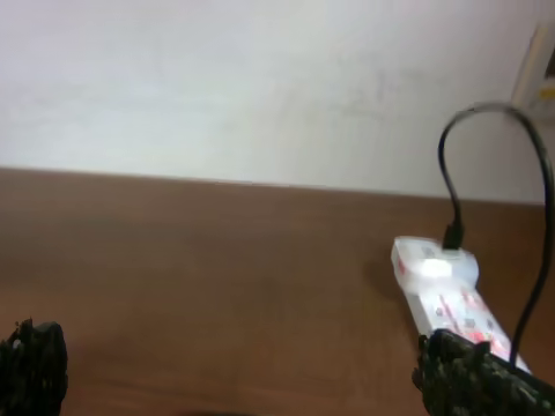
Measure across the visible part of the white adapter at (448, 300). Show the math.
Actual size ~ 6.7 cm
Endpoints: (412, 315), (475, 289)
Apparent size = sqrt((475 - 412)**2 + (315 - 289)**2) = 68 px
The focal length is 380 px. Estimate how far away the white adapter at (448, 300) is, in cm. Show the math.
Distance = focal length * actual size / apparent size = 380 * 6.7 / 68 = 37.4 cm
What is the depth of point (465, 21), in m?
0.505
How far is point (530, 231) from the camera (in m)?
0.526
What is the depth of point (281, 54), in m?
0.545
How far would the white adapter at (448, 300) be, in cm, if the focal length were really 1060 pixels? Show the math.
Distance = focal length * actual size / apparent size = 1060 * 6.7 / 68 = 104.4 cm
